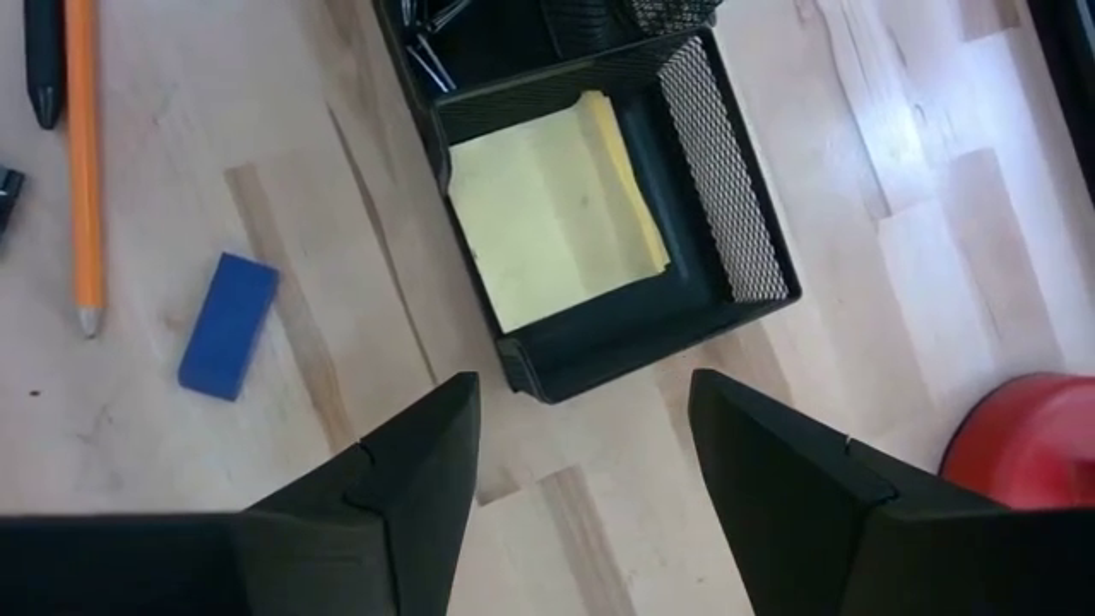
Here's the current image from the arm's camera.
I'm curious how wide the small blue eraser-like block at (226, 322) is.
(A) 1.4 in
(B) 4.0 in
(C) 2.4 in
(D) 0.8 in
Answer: D
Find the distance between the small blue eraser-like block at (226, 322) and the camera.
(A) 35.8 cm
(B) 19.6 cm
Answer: B
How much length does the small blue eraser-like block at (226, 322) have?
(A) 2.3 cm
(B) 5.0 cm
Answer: B
